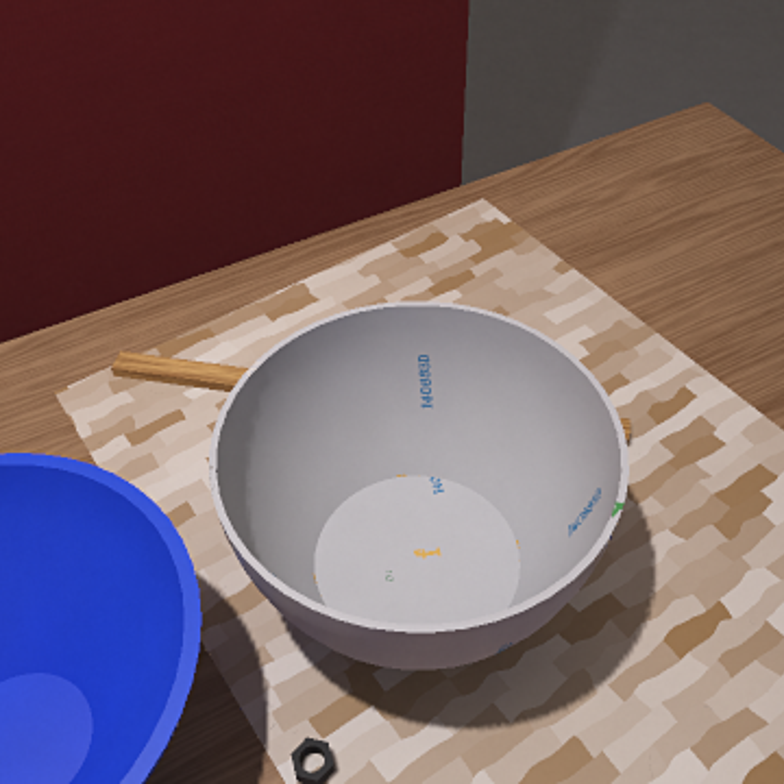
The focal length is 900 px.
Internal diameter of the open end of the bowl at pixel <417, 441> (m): 0.132
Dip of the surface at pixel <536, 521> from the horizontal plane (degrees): 58
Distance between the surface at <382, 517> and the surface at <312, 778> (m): 0.106
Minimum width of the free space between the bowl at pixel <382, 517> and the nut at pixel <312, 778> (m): 0.029
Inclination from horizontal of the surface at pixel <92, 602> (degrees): 52
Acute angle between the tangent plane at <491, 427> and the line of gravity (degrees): 26
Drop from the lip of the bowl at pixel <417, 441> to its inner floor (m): 0.072
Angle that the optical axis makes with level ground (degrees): 48
